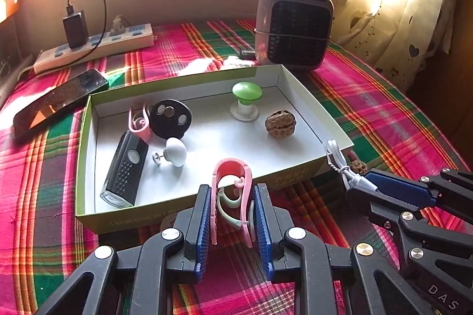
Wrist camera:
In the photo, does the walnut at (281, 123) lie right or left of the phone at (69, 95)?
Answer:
right
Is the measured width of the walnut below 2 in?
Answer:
Yes.
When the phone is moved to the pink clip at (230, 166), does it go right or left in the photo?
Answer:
right
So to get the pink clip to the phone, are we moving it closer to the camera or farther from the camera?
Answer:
farther
